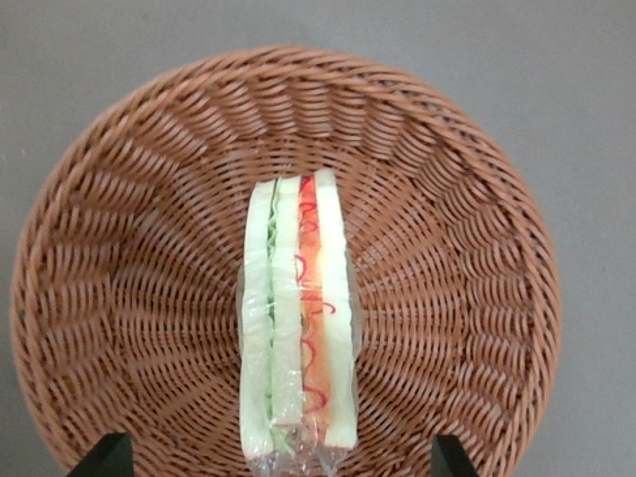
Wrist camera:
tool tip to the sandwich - 6 cm
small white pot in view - N
